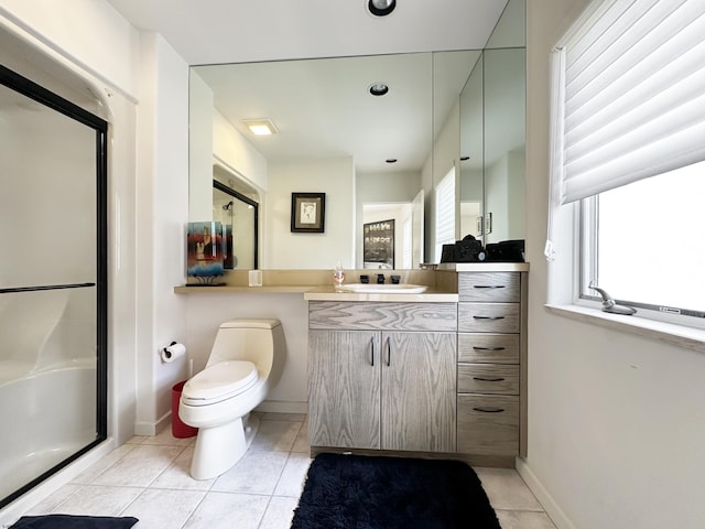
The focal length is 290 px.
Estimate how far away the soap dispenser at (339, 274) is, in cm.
205.7
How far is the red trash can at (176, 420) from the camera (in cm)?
178.9
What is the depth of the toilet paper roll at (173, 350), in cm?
187.9
